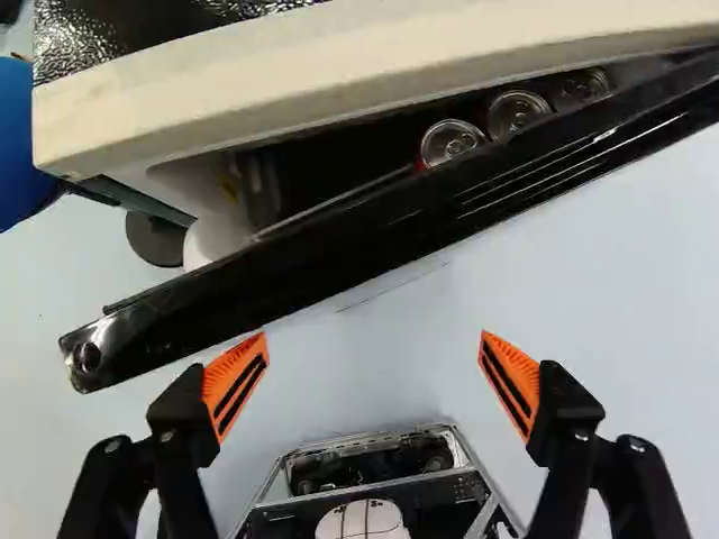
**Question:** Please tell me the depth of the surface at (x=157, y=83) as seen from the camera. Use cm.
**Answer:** 13.8 centimetres

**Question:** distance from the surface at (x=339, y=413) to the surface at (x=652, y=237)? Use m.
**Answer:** 1.254 metres

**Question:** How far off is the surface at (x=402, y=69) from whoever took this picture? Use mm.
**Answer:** 136 millimetres

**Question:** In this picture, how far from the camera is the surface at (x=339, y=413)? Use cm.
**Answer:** 88.3 centimetres

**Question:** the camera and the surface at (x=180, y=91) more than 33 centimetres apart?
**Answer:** No

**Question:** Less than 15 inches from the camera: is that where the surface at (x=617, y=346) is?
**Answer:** No

